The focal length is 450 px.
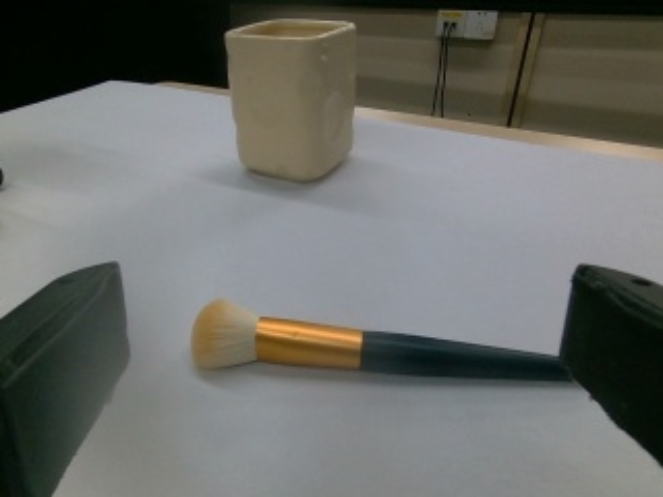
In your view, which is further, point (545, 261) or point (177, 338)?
point (545, 261)

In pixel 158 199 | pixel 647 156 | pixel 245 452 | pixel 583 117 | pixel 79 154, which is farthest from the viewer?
pixel 583 117

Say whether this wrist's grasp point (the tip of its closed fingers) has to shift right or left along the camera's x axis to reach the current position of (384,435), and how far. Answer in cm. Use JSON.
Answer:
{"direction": "right", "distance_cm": 1.9}

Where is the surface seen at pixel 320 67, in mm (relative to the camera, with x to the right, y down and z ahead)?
(-8, -125, 310)

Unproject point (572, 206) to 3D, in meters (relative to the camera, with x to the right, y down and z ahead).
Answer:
(0.169, -0.030, 0.326)

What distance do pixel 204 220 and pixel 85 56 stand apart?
905 mm

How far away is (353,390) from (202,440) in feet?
0.211

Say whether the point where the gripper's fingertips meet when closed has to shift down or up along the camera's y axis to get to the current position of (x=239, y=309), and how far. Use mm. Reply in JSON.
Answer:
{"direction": "down", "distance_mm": 21}

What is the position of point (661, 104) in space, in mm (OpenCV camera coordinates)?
(899, -394, 1282)

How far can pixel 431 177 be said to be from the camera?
367 millimetres

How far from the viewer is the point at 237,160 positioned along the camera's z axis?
39.9 centimetres

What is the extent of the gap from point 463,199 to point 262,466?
0.788ft

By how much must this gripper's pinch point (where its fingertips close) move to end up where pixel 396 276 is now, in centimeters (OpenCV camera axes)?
(3.5, 0.9, 14.5)

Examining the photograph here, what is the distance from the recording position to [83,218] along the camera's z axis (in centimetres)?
31.3

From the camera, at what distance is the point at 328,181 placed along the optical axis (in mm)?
363

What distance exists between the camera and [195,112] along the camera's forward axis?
1.697 ft

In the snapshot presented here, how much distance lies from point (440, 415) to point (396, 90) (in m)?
1.505

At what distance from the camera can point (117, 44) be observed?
3.364 feet

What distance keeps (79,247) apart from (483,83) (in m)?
1.410

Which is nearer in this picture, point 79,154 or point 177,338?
point 177,338

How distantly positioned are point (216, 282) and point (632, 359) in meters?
0.208

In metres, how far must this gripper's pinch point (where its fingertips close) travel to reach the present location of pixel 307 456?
0.089

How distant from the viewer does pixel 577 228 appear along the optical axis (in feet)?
0.985

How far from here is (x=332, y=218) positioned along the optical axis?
0.313 m

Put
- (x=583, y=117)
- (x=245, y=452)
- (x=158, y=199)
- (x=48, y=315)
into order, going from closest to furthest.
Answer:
1. (x=48, y=315)
2. (x=245, y=452)
3. (x=158, y=199)
4. (x=583, y=117)

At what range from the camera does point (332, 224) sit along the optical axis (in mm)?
306
